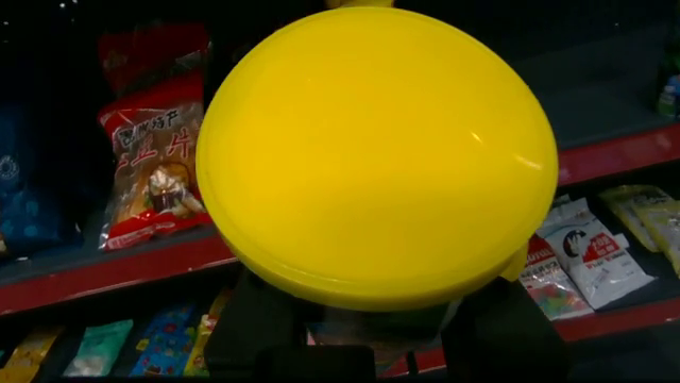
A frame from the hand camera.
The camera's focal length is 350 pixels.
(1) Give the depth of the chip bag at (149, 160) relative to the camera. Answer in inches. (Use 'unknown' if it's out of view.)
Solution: About 19.9 inches from the camera.
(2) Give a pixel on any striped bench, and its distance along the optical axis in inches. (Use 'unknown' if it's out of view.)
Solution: unknown
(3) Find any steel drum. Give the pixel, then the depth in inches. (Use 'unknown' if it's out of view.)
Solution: unknown
